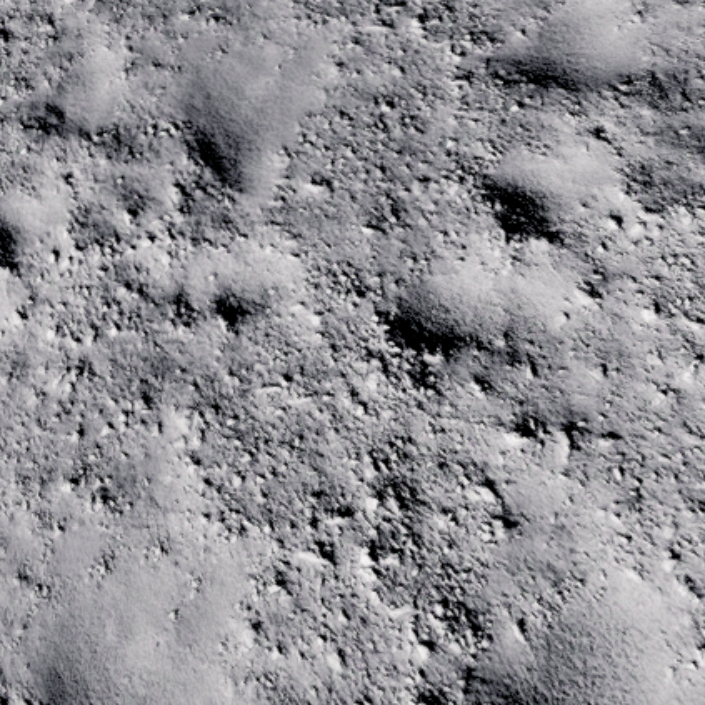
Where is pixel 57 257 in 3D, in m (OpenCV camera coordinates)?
(-2.26, -0.70, 4.61)

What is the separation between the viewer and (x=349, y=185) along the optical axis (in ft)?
13.2

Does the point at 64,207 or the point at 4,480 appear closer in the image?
the point at 4,480

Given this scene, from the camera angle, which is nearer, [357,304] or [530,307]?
[530,307]

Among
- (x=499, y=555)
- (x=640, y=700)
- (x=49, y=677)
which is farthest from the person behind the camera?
(x=49, y=677)

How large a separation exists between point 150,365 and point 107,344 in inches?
17.2

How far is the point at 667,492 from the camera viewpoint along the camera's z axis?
2.42m

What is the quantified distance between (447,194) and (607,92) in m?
1.28

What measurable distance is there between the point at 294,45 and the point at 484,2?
1.57 meters

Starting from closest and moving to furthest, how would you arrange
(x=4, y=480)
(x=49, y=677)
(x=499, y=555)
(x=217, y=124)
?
(x=499, y=555), (x=49, y=677), (x=4, y=480), (x=217, y=124)

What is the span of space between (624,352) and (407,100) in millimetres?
2580

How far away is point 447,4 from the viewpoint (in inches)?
182

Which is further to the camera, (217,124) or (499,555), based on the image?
(217,124)

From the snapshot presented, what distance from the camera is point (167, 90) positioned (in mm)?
4957

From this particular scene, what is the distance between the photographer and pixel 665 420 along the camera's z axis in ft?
8.50

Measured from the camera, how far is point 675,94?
3493 mm

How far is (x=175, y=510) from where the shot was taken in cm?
332

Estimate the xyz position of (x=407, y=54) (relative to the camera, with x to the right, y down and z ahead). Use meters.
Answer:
(0.47, -2.30, 4.48)

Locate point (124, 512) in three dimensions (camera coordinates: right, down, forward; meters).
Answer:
(-1.40, 1.02, 3.43)

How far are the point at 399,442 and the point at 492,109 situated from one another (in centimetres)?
254

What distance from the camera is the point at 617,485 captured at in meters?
2.52

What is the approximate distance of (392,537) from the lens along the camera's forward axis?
282 centimetres

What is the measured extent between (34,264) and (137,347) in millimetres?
1335
